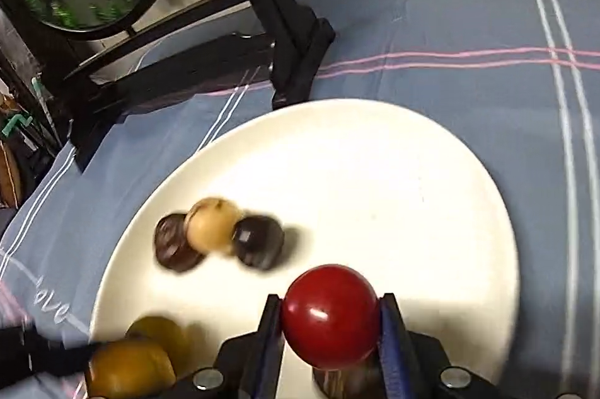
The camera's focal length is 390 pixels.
> I need the width of the red fruit near [329, 306]. Reply in plain English.
2.8 cm wide.
> As seen in the photo, which lies farther from the camera: the white plate or the red fruit near [329, 306]? Reply in plain English.
The more distant is the white plate.
